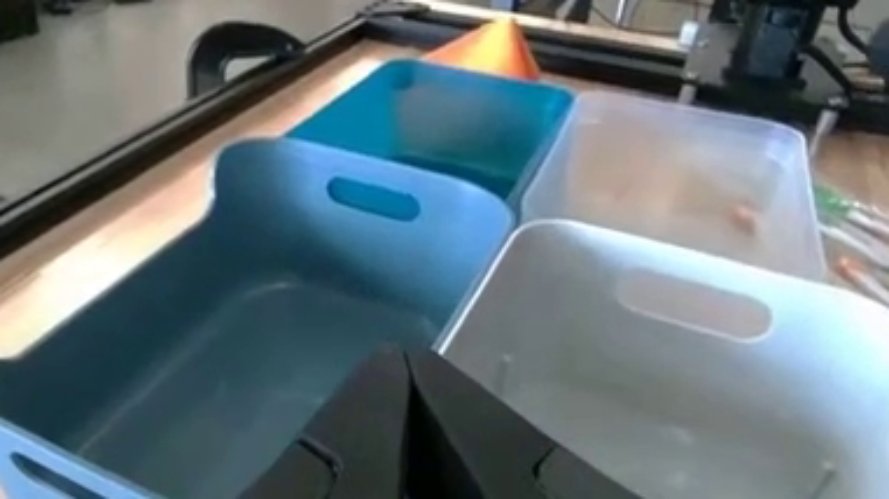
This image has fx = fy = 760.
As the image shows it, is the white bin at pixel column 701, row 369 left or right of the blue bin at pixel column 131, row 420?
Right
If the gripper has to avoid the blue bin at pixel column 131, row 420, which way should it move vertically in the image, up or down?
Up
